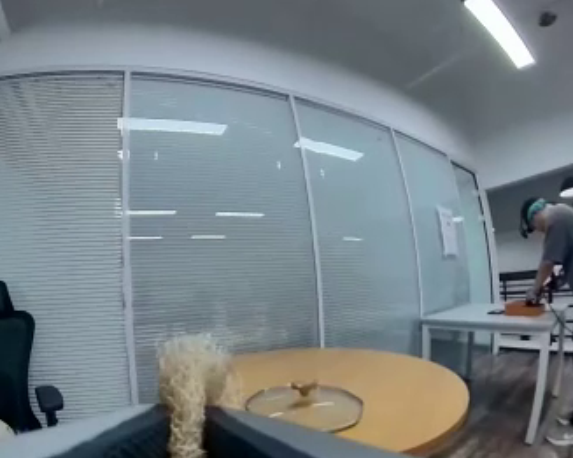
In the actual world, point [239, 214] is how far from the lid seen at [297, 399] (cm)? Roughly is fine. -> They're about 104 cm apart.
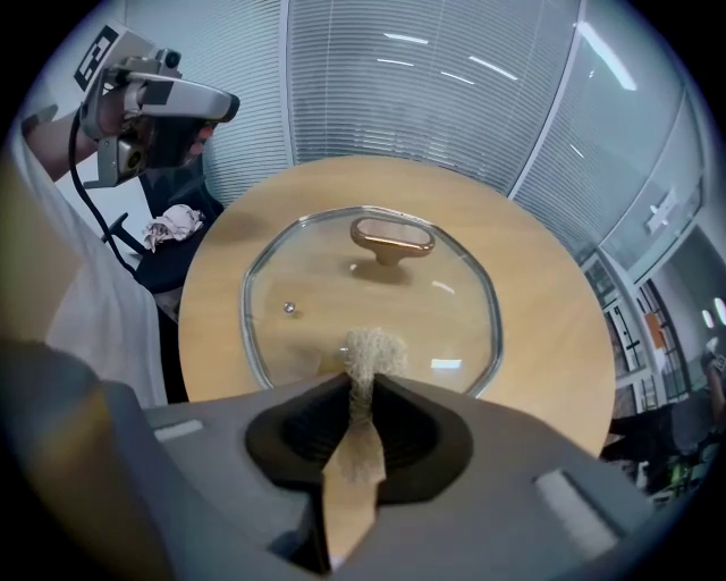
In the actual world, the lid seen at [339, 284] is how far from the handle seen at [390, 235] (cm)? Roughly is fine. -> They're about 8 cm apart.
